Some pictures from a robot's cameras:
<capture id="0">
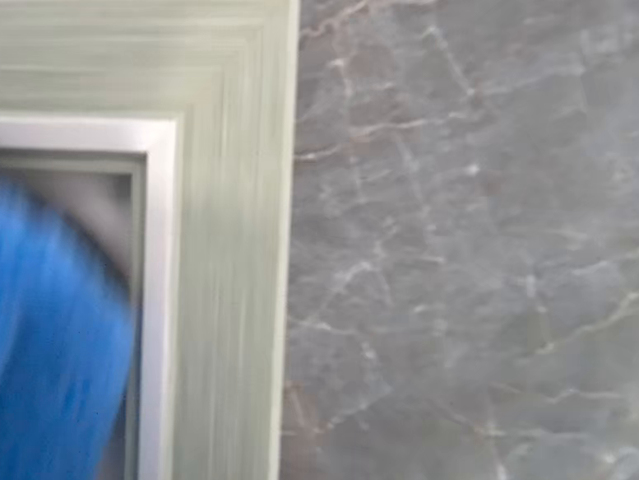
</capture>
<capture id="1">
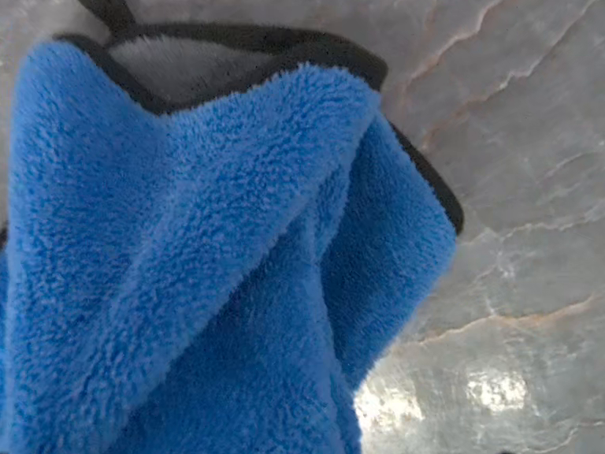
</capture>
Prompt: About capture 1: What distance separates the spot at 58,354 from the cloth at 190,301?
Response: Just about 2.7 centimetres.

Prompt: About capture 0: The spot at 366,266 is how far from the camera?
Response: 10.1 centimetres from the camera.

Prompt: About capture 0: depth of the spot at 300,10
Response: That's 9.8 centimetres.

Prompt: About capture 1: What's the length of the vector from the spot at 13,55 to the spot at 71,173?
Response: The distance is about 11.6 centimetres.

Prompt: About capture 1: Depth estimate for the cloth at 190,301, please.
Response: Depth: 10.8 centimetres.

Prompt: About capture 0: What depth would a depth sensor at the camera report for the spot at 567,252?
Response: I'd estimate 10.4 centimetres.

